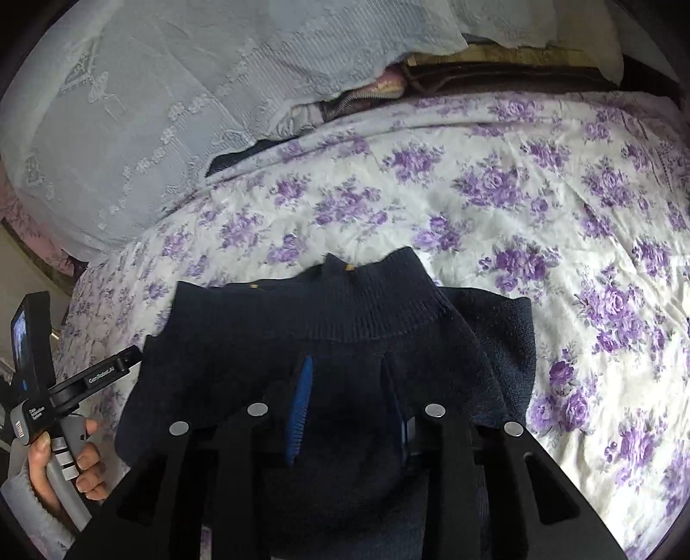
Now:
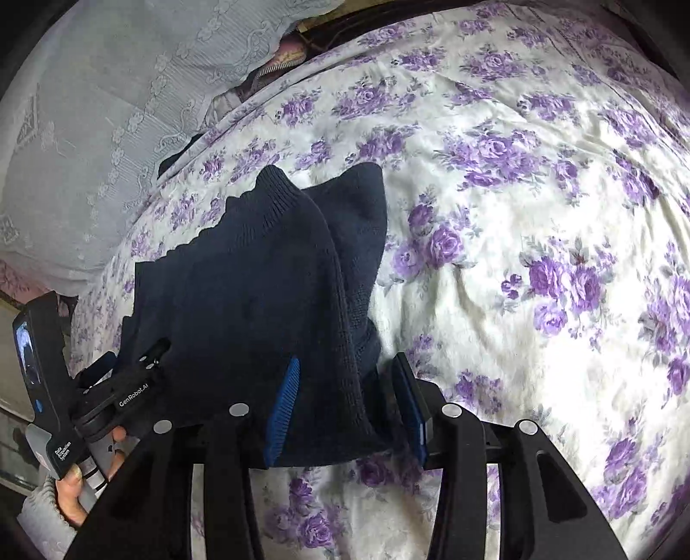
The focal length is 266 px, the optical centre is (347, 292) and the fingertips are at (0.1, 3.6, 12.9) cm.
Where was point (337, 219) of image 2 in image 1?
[495, 360]
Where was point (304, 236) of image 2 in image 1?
[462, 369]
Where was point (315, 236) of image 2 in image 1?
[476, 375]
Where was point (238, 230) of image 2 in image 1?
[353, 315]
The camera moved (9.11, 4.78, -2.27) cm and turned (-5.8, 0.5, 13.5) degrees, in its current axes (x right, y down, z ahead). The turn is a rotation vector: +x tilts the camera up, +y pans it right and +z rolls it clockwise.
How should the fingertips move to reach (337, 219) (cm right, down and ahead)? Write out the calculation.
Match in image 1: (495, 360)
Lens distortion: too large to triangulate
Depth ≈ 15.0 cm
Right of the camera = (x − centre x) × depth / focal length = (337 − 347) × 15.0 / 266 = -0.6 cm
Down from the camera = (y − centre y) × depth / focal length = (219 − 292) × 15.0 / 266 = -4.1 cm
Offset = (right, down, depth) − fingertips = (-0.6, -4.1, 15.0) − (0.1, 3.6, 12.9) = (-0.7, -7.7, 2.1) cm
Between the fingers? no
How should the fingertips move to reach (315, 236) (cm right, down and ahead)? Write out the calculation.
Match in image 1: (476, 375)
Lens distortion: too large to triangulate
Depth ≈ 14.7 cm
Right of the camera = (x − centre x) × depth / focal length = (315 − 347) × 14.7 / 266 = -1.8 cm
Down from the camera = (y − centre y) × depth / focal length = (236 − 292) × 14.7 / 266 = -3.1 cm
Offset = (right, down, depth) − fingertips = (-1.8, -3.1, 14.7) − (0.1, 3.6, 12.9) = (-1.9, -6.7, 1.8) cm
Between the fingers? no
